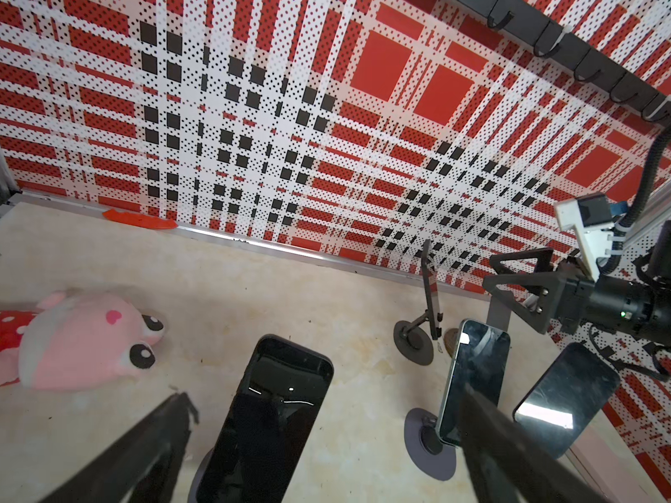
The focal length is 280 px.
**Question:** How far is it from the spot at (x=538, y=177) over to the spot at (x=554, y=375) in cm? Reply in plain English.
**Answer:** The spot at (x=538, y=177) and the spot at (x=554, y=375) are 35.6 cm apart.

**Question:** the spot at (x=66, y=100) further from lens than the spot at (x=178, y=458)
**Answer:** Yes

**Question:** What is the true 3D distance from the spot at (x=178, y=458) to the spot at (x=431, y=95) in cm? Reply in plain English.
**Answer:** The spot at (x=178, y=458) and the spot at (x=431, y=95) are 51.2 cm apart.

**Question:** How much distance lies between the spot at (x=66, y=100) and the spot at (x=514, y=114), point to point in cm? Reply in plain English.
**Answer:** The spot at (x=66, y=100) and the spot at (x=514, y=114) sit about 69.5 cm from each other.

